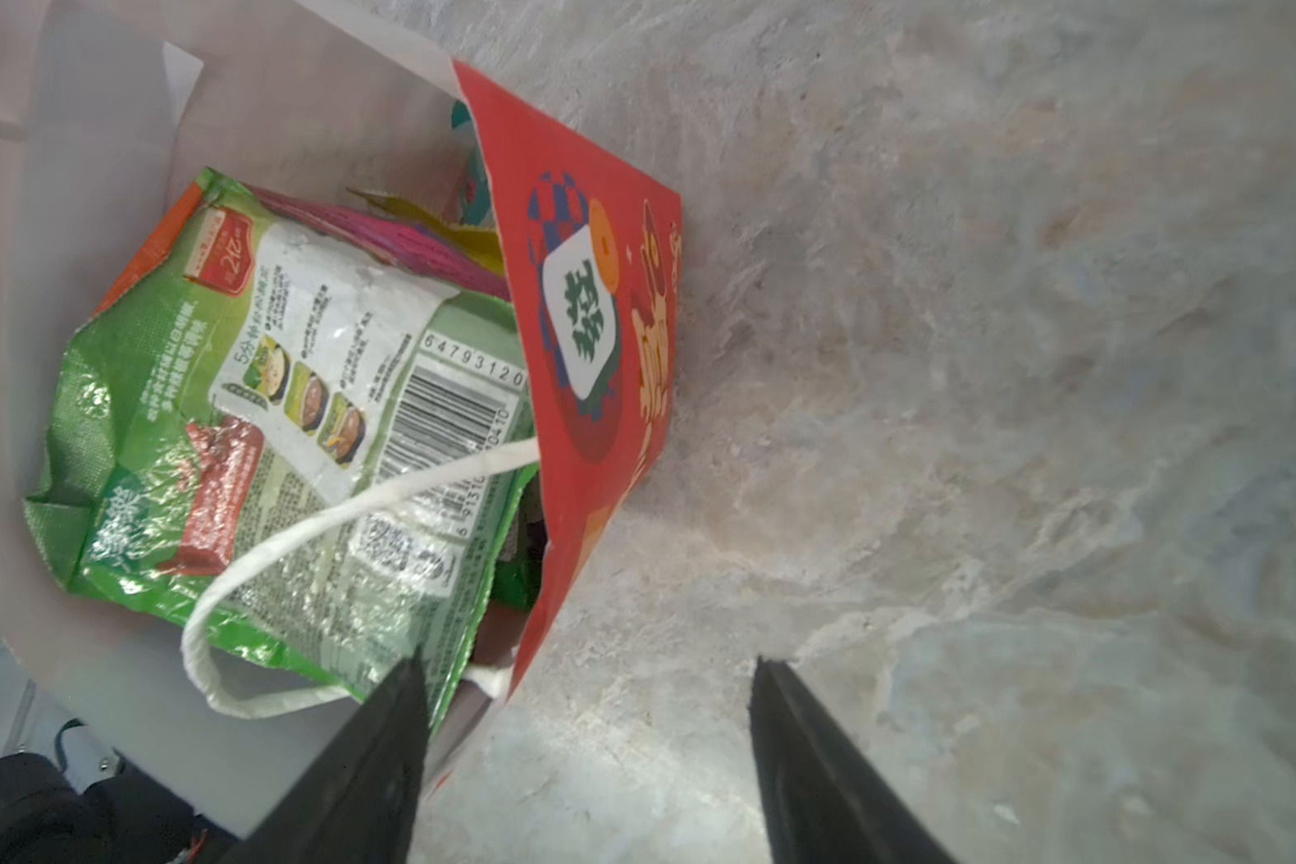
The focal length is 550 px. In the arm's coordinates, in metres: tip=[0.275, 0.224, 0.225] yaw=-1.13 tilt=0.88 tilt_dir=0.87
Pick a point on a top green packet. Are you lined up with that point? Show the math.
Top green packet: pixel (254, 394)
Going straight down, the gripper lands at: (777, 605)
Error right in the image ≈ -0.106 m
Error up in the image ≈ 0.063 m
Image right, in the arm's axes = (cos(yaw), sin(yaw)) = (cos(-1.13), sin(-1.13)) = (0.427, -0.904)
Image up, in the arm's axes = (-sin(yaw), cos(yaw)) = (0.904, 0.427)
Move = error right × image right + error up × image up = -0.106 × (0.427, -0.904) + 0.063 × (0.904, 0.427) = (0.012, 0.123) m
Goal = tip + move = (0.275, 0.224) + (0.012, 0.123) = (0.287, 0.347) m
Distance to move = √(0.012² + 0.123²) = 0.124 m
Lined up (within 0.02 m)? 0.124 ≥ 0.02, so no
